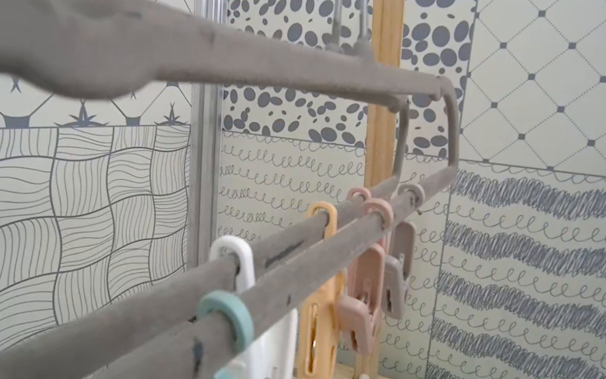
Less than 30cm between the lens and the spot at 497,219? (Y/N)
N

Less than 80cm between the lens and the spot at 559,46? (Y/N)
Y

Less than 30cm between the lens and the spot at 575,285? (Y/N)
N

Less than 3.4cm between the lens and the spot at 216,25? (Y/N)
N

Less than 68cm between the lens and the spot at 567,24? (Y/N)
Y

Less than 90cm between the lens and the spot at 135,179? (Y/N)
Y

